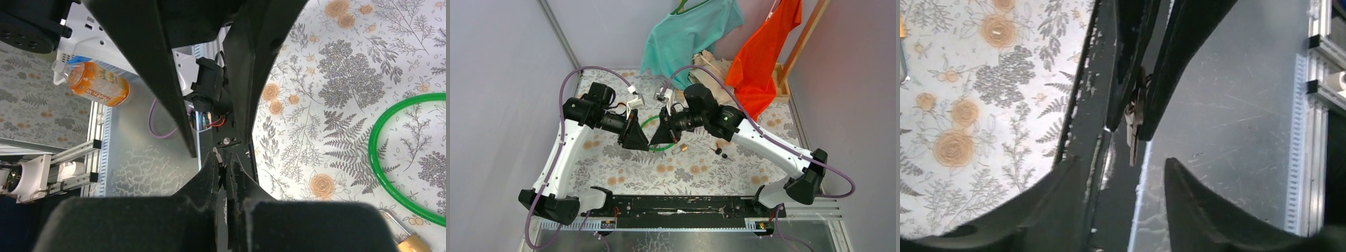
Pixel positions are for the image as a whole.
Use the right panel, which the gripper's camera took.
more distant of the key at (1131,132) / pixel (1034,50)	pixel (1034,50)
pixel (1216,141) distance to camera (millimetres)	595
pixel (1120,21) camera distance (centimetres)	10
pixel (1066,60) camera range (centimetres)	47
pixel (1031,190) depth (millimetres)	105
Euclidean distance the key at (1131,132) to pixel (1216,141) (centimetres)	49
